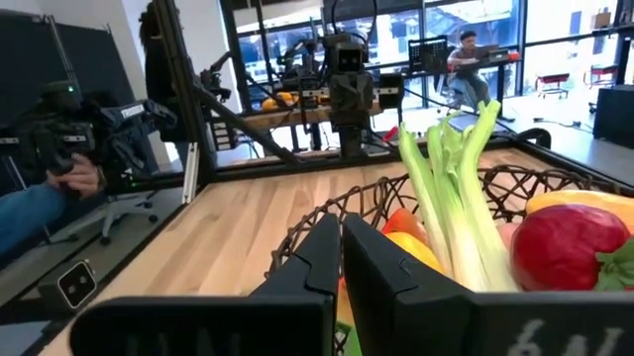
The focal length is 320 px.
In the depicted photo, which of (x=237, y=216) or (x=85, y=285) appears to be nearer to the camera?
(x=85, y=285)

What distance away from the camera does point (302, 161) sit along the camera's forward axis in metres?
0.784

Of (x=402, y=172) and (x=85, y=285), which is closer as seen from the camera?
(x=85, y=285)

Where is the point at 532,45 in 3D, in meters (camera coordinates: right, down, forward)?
(2.709, -1.649, 3.972)

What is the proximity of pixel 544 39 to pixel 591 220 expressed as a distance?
484.0 cm

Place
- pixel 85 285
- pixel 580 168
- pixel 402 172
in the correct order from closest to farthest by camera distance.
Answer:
pixel 85 285 < pixel 580 168 < pixel 402 172

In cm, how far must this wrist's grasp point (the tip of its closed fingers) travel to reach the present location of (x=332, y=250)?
3.2

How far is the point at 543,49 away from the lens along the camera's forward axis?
3.951 metres

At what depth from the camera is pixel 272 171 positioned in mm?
789

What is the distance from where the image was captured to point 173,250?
521 millimetres

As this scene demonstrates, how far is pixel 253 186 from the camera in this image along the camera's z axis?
0.745m

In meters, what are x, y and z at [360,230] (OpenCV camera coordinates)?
(0.013, 0.014, 0.089)

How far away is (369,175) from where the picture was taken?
0.702 m

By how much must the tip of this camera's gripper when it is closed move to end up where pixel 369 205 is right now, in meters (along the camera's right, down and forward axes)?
(0.085, 0.028, 0.460)

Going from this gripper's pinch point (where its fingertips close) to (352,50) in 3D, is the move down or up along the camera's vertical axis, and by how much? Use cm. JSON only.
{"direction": "up", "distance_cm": 24.1}

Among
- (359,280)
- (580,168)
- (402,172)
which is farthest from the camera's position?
(402,172)

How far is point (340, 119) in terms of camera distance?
2.379 ft

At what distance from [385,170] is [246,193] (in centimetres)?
31.2

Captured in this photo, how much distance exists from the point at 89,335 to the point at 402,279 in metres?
0.051

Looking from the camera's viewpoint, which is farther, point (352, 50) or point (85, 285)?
point (352, 50)

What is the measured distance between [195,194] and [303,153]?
277mm

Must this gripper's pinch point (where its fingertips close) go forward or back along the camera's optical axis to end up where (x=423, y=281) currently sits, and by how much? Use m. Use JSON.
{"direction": "back", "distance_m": 0.046}

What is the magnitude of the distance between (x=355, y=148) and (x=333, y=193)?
170 mm

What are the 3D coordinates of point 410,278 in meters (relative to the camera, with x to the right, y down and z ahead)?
(0.019, 0.020, 0.064)

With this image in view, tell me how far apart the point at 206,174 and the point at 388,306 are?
2.583 ft

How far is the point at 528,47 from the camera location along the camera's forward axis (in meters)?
3.991

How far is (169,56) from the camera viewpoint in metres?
0.721
